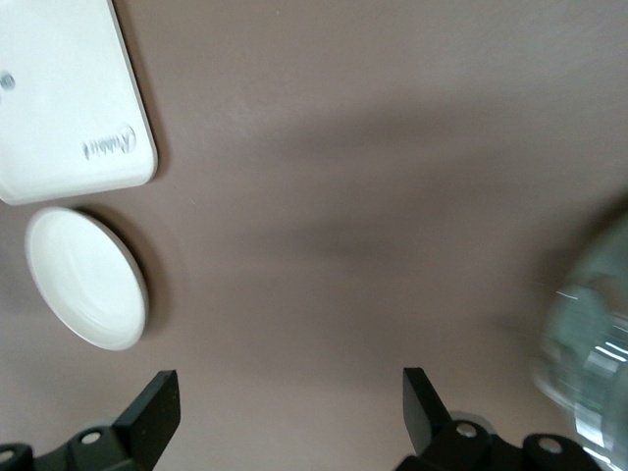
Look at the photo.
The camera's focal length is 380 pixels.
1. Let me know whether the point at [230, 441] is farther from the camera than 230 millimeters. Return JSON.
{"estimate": true}
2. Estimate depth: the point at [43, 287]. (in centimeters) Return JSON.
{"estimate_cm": 53.6}
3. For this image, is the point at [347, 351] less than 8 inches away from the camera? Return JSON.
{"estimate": false}
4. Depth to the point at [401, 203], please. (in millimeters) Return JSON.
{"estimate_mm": 320}
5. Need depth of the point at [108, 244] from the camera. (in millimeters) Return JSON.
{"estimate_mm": 474}
